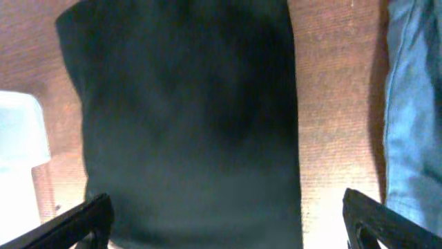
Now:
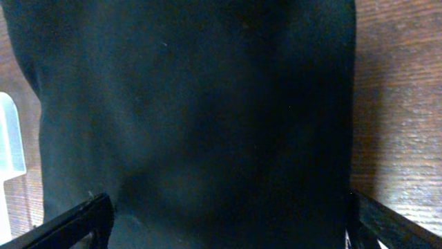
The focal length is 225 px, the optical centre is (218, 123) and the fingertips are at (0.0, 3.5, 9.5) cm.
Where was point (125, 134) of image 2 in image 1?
[156, 114]
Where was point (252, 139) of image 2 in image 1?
[238, 110]
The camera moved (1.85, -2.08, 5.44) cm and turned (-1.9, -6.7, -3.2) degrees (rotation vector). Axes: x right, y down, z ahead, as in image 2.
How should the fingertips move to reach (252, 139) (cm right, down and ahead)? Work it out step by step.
In image 1: (238, 110)
Lens distortion: small
With the camera's turn undone = (238, 110) rotated by (1.9, 6.7, 3.2) degrees = (266, 104)
Disparity in y = 104 - 139 = -35 px
Pixels from centre = 104 - 123 = -19 px
Depth = (focal length * move down - pixels from centre * move ahead) / disparity = (225 * (-2.08) - (-19) * 5.44) / (-35) = (-468 - (-103.36)) / (-35) = -364.64 / (-35) = 10.4 cm
Right of the camera = (x - centre x) * depth / focal length = (252 - 218) * 10.4 / 225 = 1.6 cm
Down from the camera = (y - centre y) * depth / focal length = (139 - 123) * 10.4 / 225 = 0.7 cm
From the fingertips = (right, down, depth) - fingertips = (1.6, 0.7, 10.4) - (0.0, 3.5, 9.5) = (1.6, -2.8, 0.9) cm
Between the fingers? no
